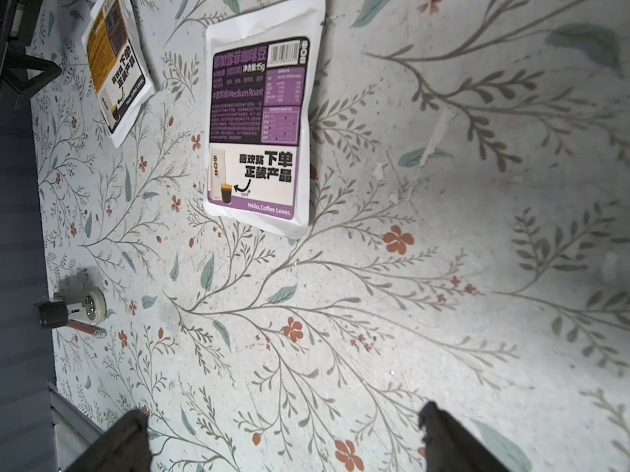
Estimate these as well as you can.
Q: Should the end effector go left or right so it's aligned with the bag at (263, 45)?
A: left
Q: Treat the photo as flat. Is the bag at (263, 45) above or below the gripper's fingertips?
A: above
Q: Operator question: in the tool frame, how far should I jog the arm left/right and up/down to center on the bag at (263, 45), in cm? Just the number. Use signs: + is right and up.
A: [-1.8, 9.6]
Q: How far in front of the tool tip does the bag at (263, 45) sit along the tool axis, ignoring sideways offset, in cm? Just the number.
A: 16.2
